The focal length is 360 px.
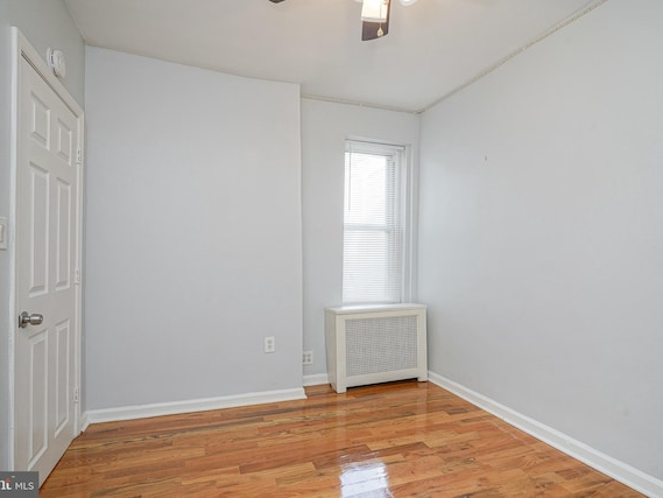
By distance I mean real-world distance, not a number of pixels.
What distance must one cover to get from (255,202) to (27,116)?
1513mm

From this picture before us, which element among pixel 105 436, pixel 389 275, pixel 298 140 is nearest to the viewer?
pixel 105 436

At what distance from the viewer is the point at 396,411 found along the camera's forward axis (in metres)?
2.74

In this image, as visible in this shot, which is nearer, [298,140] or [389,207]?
[298,140]

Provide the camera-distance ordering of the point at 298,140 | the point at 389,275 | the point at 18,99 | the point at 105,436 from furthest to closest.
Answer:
the point at 389,275
the point at 298,140
the point at 105,436
the point at 18,99

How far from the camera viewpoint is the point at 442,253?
3.31 metres

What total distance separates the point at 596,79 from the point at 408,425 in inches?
95.6

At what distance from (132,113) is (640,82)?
3098 millimetres

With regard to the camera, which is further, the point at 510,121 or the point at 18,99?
the point at 510,121

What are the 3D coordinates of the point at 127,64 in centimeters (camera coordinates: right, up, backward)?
(-146, 132, -257)

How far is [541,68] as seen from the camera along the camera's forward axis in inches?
92.8

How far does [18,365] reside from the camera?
4.93ft

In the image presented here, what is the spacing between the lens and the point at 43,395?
180 centimetres

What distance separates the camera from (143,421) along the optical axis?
254cm

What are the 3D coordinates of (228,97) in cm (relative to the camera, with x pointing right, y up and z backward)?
(-81, 120, -284)

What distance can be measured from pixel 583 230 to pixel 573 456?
51.8 inches

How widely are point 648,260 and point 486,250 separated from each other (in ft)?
3.53

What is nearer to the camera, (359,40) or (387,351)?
(359,40)

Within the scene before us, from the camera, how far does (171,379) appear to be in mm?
2676

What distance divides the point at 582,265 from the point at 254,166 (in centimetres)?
236

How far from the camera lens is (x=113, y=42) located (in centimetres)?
244

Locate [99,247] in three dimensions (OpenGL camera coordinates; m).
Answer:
(-1.62, 0.01, -2.51)

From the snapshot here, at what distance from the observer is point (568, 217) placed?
2176 mm
